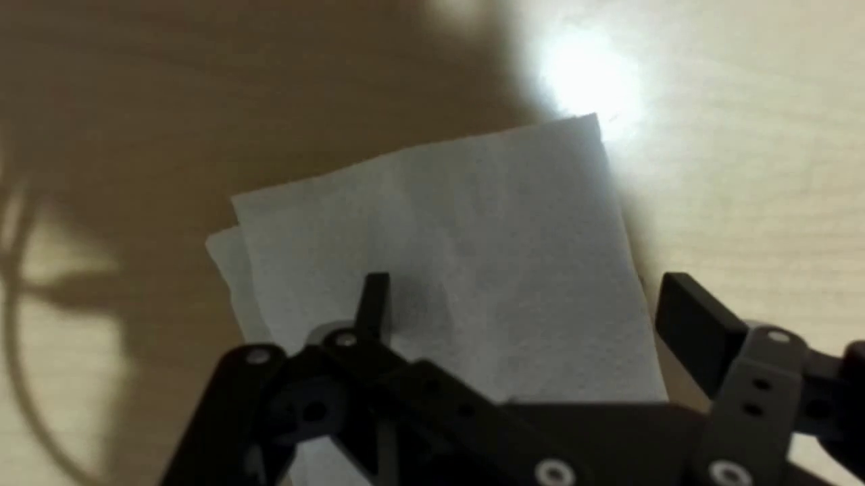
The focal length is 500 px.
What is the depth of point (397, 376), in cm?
9.4
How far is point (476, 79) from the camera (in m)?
0.17
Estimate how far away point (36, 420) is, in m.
0.18
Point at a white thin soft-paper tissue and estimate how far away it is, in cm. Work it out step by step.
Pixel: (478, 214)
Endpoints: (269, 329), (629, 254)
Size in pixels = sqrt((629 - 269)^2 + (329 - 254)^2) = 368 px
True size ≈ 13.1 cm
Depth = focal length * true size / size in pixels = 500 * 13.1 / 368 = 17.8 cm
